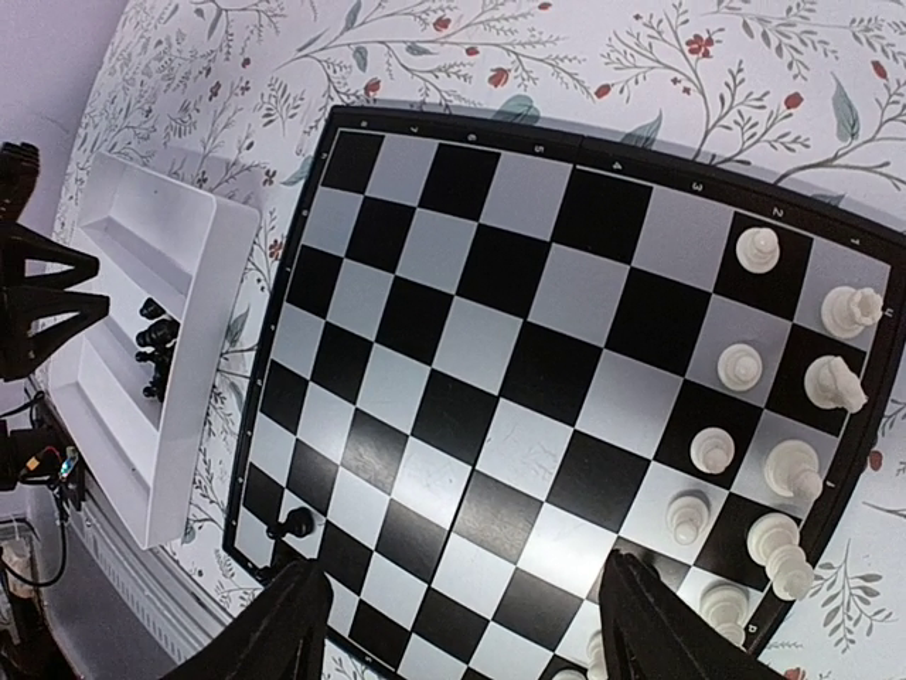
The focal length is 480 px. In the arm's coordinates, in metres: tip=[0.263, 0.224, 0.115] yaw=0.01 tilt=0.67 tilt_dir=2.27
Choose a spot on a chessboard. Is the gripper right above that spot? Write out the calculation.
Chessboard: pixel (507, 308)
Spot straight below the gripper: (568, 487)
Offset right in the picture ~ -0.023 m
Offset up in the picture ~ 0.069 m
Picture right, in the arm's axes = (cos(yaw), sin(yaw)) = (cos(0.01), sin(0.01)) = (1.000, 0.010)
Picture up, in the arm's axes = (-sin(yaw), cos(yaw)) = (-0.010, 1.000)
Move = offset right * picture right + offset up * picture up = -0.023 * (1.000, 0.010) + 0.069 * (-0.010, 1.000) = (-0.024, 0.069) m
New position = tip + move = (0.263, 0.224) + (-0.024, 0.069) = (0.239, 0.293) m
Length of the move = sqrt((-0.024)**2 + 0.069**2) = 0.073 m
Lined up (within 0.02 m)? 0.073 >= 0.02, so no
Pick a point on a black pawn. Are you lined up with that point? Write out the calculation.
Black pawn: pixel (297, 524)
Spot straight below the gripper: (568, 487)
Offset right in the picture ~ -0.136 m
Offset up in the picture ~ -0.034 m
Picture right, in the arm's axes = (cos(yaw), sin(yaw)) = (cos(0.01), sin(0.01)) = (1.000, 0.010)
Picture up, in the arm's axes = (-sin(yaw), cos(yaw)) = (-0.010, 1.000)
Move = offset right * picture right + offset up * picture up = -0.136 * (1.000, 0.010) + (-0.034) * (-0.010, 1.000) = (-0.136, -0.035) m
New position = tip + move = (0.263, 0.224) + (-0.136, -0.035) = (0.127, 0.189) m
Length of the move = sqrt((-0.136)**2 + (-0.035)**2) = 0.140 m
Lined up (within 0.02 m)? 0.140 >= 0.02, so no
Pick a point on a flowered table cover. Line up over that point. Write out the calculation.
Flowered table cover: pixel (215, 92)
Spot straight below the gripper: (568, 487)
Offset right in the picture ~ -0.262 m
Offset up in the picture ~ 0.264 m
Picture right, in the arm's axes = (cos(yaw), sin(yaw)) = (cos(0.01), sin(0.01)) = (1.000, 0.010)
Picture up, in the arm's axes = (-sin(yaw), cos(yaw)) = (-0.010, 1.000)
Move = offset right * picture right + offset up * picture up = -0.262 * (1.000, 0.010) + 0.264 * (-0.010, 1.000) = (-0.265, 0.261) m
New position = tip + move = (0.263, 0.224) + (-0.265, 0.261) = (-0.002, 0.485) m
Length of the move = sqrt((-0.265)**2 + 0.261**2) = 0.372 m
Lined up before moving (within 0.02 m)? 0.372 >= 0.02, so no
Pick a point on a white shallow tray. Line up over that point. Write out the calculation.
White shallow tray: pixel (171, 241)
Spot straight below the gripper: (568, 487)
Offset right in the picture ~ -0.299 m
Offset up in the picture ~ 0.146 m
Picture right, in the arm's axes = (cos(yaw), sin(yaw)) = (cos(0.01), sin(0.01)) = (1.000, 0.010)
Picture up, in the arm's axes = (-sin(yaw), cos(yaw)) = (-0.010, 1.000)
Move = offset right * picture right + offset up * picture up = -0.299 * (1.000, 0.010) + 0.146 * (-0.010, 1.000) = (-0.300, 0.143) m
New position = tip + move = (0.263, 0.224) + (-0.300, 0.143) = (-0.037, 0.367) m
Length of the move = sqrt((-0.300)**2 + 0.143**2) = 0.332 m
Lined up before moving (within 0.02 m)? 0.332 >= 0.02, so no
